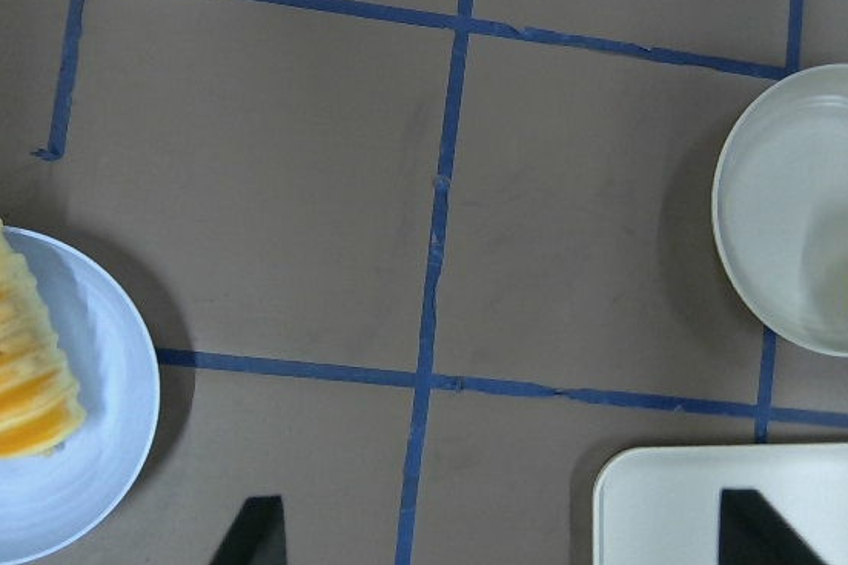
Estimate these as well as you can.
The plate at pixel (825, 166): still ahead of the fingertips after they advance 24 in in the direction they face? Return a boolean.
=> False
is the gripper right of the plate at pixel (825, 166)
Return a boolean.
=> False
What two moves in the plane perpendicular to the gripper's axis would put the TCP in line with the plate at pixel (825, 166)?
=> Right: 10.0 in, up: 3.1 in
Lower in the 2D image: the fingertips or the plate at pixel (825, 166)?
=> The fingertips
